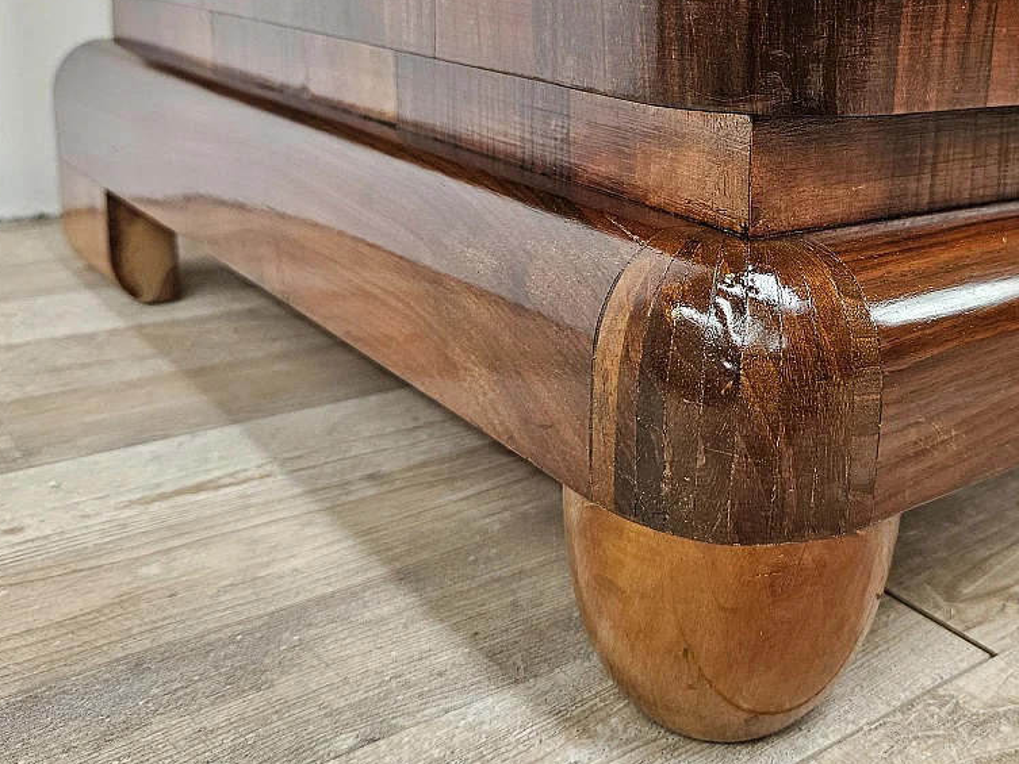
Depth of the bun foot at (724,618) from the viewer? (Unit: mm) No need to be exact.
430
